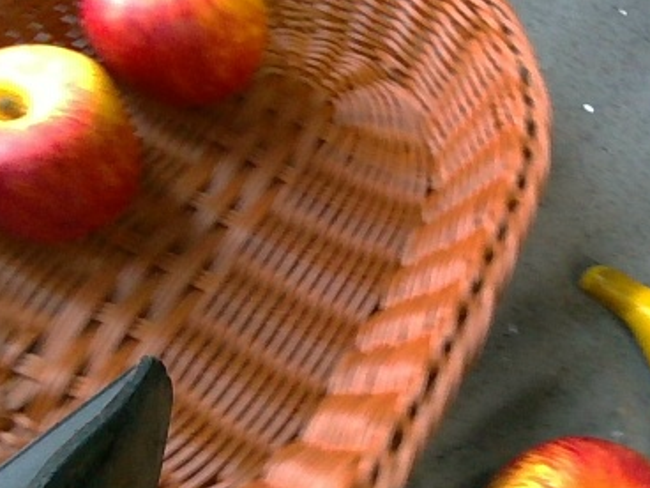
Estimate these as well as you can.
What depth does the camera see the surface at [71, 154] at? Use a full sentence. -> From the lens, the surface at [71, 154] is about 24.3 centimetres away.
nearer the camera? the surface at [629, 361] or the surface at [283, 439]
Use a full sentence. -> Comparing the surface at [629, 361] and the surface at [283, 439], the smaller distance from the camera belongs to the surface at [283, 439].
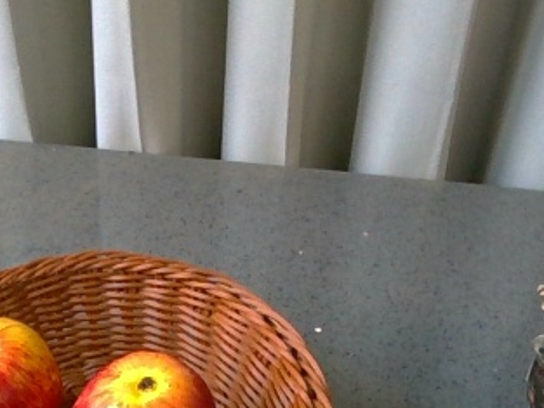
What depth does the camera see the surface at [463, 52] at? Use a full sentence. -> From the lens, the surface at [463, 52] is about 61.6 centimetres away.
